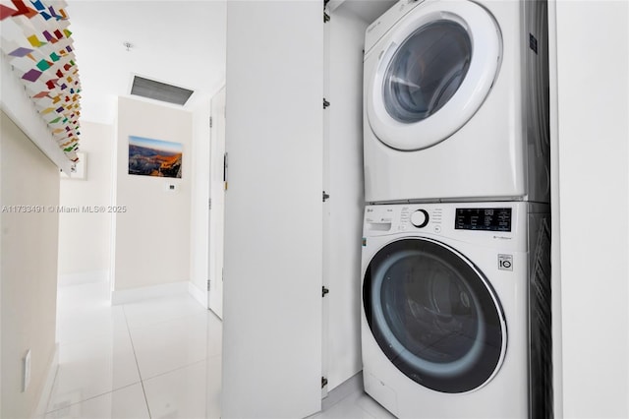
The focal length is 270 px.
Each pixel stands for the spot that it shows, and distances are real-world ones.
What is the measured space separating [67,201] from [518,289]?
4.45 m

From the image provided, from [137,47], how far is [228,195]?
1816 mm

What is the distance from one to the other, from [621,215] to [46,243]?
2037 mm

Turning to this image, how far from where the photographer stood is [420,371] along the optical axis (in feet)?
3.43

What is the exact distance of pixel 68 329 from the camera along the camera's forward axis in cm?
208

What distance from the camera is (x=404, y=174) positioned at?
1.12 m

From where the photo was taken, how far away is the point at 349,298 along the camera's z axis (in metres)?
1.35

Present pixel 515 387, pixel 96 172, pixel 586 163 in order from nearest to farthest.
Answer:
1. pixel 586 163
2. pixel 515 387
3. pixel 96 172

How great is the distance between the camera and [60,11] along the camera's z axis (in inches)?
33.6

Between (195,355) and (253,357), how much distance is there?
3.35ft

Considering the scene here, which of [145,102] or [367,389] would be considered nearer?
[367,389]

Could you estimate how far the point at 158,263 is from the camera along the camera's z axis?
299 centimetres

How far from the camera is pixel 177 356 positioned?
1748 millimetres

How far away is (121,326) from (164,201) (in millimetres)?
1352

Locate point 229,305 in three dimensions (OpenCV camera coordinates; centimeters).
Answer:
(-31, 35, 99)

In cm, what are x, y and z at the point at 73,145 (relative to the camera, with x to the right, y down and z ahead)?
(-127, -34, 141)

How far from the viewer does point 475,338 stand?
0.91 meters

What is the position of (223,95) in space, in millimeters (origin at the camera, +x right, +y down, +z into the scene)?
(-862, -1076, 2543)

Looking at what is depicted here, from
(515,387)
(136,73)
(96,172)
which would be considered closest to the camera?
(515,387)

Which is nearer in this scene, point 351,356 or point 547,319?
point 547,319

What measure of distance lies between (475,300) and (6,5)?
137 cm

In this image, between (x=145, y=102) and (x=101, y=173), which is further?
(x=101, y=173)

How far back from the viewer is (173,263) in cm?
308
